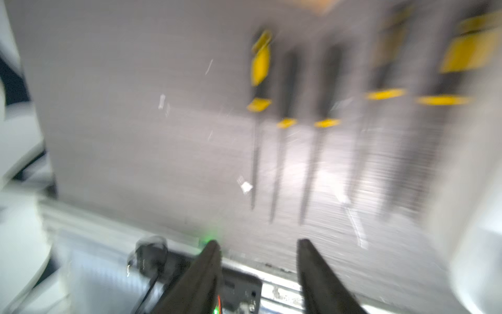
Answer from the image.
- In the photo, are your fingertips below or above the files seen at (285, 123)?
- Below.
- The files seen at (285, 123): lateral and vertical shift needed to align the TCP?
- 2.9 cm to the right, then 3.4 cm up.
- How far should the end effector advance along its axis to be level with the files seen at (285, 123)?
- 9.9 cm.
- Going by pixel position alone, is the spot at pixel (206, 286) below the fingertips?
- Yes.
